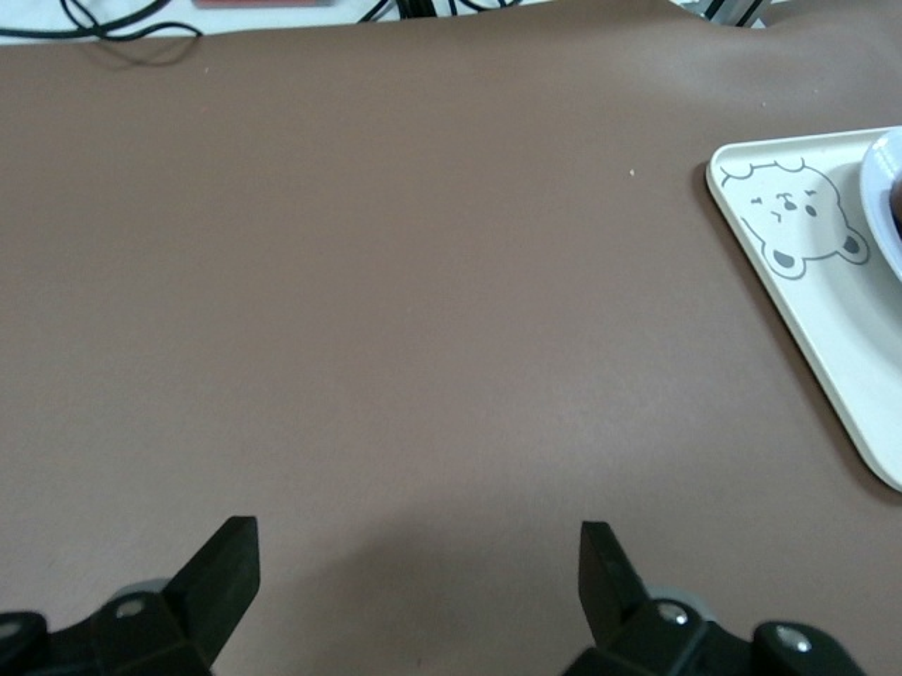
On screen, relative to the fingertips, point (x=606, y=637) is lower.
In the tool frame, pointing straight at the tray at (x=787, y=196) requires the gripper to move up.
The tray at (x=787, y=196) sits 408 millimeters from the gripper's fingertips.
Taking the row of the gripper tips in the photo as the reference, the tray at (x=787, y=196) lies above it.
